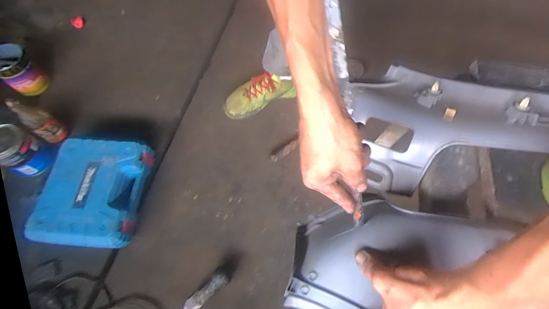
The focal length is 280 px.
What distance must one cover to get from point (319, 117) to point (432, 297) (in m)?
0.187

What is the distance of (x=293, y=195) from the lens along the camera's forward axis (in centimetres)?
78.3

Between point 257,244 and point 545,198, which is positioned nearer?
point 545,198

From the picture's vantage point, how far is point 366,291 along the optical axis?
1.122 ft

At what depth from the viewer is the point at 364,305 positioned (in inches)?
13.29

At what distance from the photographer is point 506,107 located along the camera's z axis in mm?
410

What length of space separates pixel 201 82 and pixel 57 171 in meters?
0.480

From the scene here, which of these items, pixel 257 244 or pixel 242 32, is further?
pixel 242 32

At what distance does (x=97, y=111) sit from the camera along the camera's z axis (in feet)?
3.104

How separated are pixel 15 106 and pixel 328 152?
35.09 inches

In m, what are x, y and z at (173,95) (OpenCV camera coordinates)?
(-0.343, -0.200, 0.958)

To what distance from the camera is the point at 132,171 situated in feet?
2.445

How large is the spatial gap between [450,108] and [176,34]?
3.361ft

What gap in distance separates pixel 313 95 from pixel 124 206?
63.3 cm

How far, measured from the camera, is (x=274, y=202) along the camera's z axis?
779 millimetres

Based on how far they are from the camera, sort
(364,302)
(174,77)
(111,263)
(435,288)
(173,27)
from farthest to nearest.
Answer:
(173,27) → (174,77) → (111,263) → (364,302) → (435,288)

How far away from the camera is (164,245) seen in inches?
28.31

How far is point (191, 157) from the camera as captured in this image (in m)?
0.823

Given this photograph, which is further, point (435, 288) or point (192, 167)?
point (192, 167)

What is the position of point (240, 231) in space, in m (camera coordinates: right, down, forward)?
(-0.089, 0.203, 0.748)

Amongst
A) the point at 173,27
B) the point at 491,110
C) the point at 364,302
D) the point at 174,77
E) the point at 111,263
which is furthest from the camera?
the point at 173,27

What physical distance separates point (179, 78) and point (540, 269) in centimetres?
103.2

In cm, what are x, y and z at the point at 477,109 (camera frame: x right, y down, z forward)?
(29.4, -6.5, 41.1)
